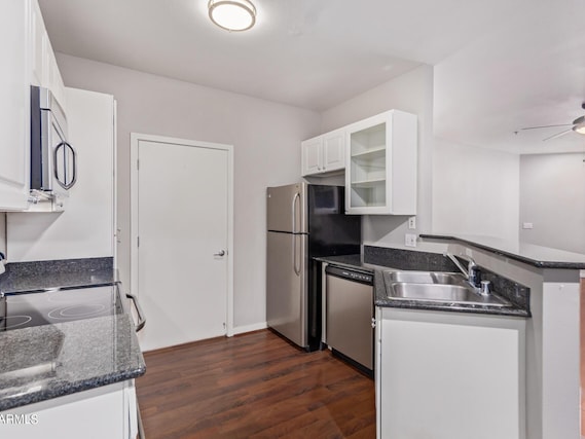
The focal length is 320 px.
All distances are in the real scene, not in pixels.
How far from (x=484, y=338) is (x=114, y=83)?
132 inches

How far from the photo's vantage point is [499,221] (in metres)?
6.52

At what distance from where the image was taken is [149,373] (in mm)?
2604

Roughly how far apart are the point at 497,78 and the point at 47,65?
3.60m

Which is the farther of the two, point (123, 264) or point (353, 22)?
point (123, 264)

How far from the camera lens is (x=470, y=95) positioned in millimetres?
3554

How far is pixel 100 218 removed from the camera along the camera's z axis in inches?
84.6

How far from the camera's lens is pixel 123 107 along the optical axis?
2896mm

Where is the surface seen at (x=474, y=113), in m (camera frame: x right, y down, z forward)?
(2.42, -1.41, 4.21)

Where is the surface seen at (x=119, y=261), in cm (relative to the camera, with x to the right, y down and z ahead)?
(-154, 38, 285)

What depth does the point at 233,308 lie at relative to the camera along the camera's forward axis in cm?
344

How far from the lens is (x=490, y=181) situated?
20.8ft

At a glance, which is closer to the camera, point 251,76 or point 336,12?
point 336,12

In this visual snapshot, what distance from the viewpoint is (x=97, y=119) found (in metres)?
2.13

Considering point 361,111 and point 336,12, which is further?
point 361,111

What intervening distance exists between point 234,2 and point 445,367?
228 cm

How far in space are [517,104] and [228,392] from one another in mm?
4418

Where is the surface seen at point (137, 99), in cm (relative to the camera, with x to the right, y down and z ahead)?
(-144, -112, 296)

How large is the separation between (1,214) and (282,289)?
2.31 metres

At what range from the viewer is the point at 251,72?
9.73ft

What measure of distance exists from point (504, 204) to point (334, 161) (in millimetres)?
5170

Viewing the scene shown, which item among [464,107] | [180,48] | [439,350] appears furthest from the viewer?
[464,107]

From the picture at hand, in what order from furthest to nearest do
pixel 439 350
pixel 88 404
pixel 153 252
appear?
pixel 153 252, pixel 439 350, pixel 88 404
